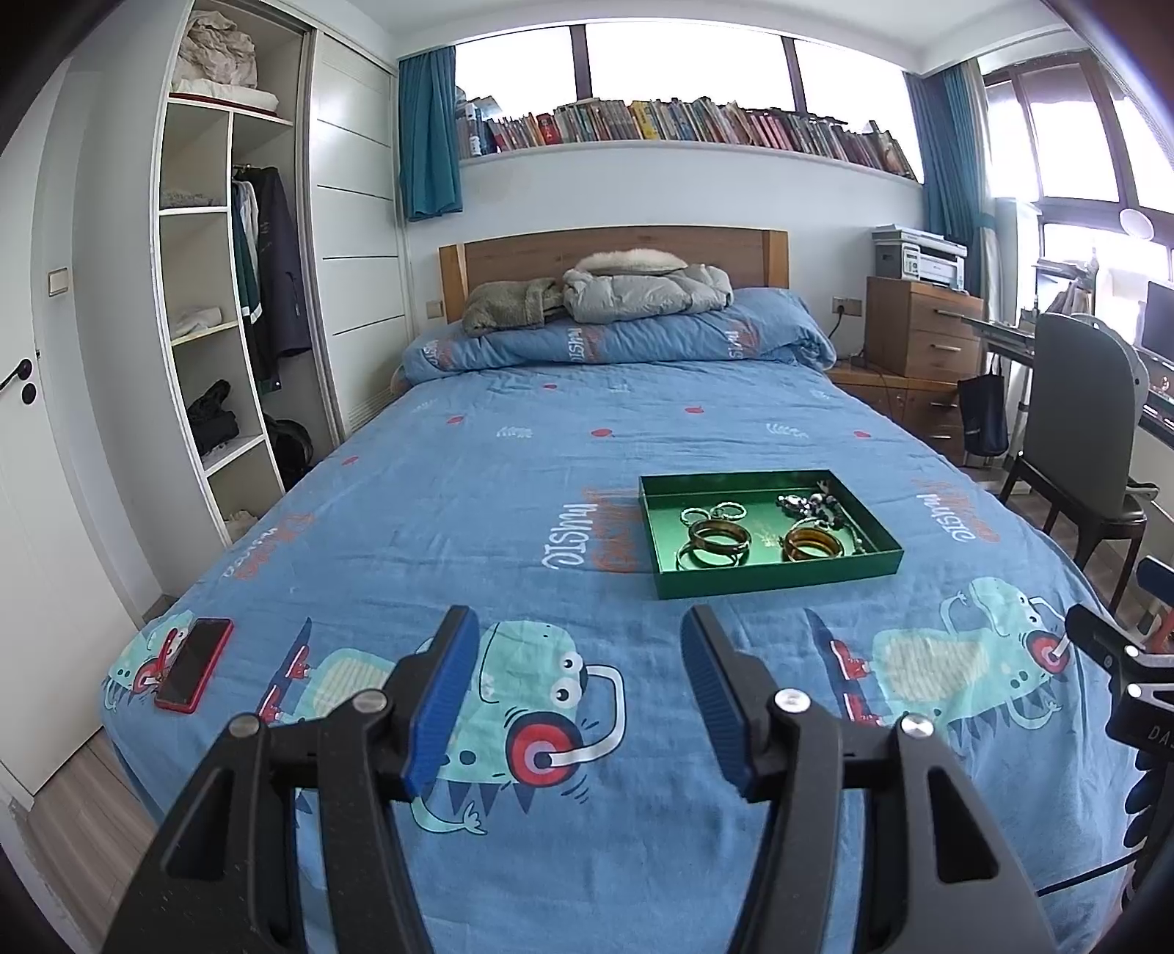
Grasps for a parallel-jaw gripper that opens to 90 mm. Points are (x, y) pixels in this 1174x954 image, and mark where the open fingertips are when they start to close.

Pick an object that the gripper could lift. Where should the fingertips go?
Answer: [[682, 536], [756, 543]]

